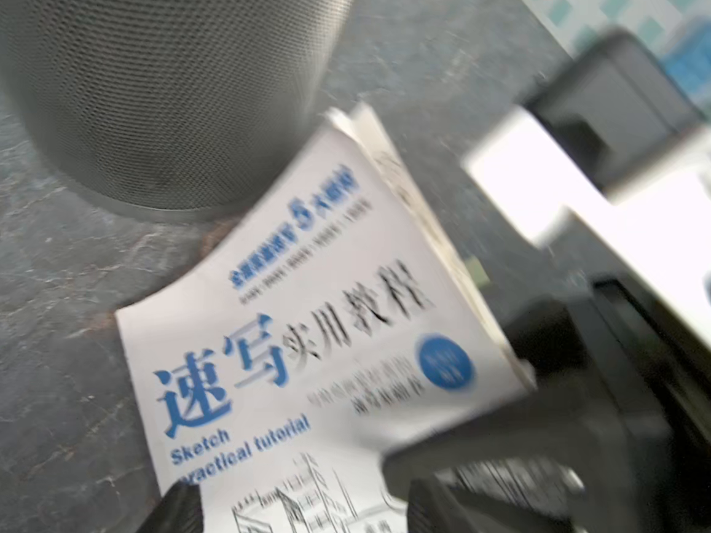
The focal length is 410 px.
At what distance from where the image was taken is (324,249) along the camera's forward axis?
17.4 cm

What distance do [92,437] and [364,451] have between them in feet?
0.476

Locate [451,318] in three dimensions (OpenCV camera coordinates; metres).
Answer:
(0.033, 0.018, 0.153)

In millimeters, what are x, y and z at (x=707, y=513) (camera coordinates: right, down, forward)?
(87, 59, 117)

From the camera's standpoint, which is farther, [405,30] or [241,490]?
[405,30]

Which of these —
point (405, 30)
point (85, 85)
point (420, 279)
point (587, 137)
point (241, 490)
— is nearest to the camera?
point (587, 137)

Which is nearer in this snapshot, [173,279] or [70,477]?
[70,477]

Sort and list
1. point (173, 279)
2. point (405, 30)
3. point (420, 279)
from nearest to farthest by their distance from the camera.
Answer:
point (420, 279), point (173, 279), point (405, 30)

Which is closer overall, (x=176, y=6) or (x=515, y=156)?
(x=515, y=156)

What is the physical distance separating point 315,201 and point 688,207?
0.112 meters

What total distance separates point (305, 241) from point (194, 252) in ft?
0.423

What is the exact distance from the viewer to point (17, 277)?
0.735 ft

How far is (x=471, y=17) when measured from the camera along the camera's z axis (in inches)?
21.76

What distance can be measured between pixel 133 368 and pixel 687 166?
242 mm

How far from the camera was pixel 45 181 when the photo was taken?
0.847 ft

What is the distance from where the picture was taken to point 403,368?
0.169m

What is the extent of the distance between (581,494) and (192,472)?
0.566 feet

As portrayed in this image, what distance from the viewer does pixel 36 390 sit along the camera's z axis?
0.202 metres

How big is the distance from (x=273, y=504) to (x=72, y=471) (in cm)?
10.6

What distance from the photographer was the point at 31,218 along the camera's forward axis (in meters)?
0.244

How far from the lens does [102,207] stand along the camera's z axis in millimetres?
262

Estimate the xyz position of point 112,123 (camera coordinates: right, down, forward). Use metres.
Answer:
(-0.126, -0.069, 0.199)

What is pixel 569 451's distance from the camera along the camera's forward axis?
12.4 cm
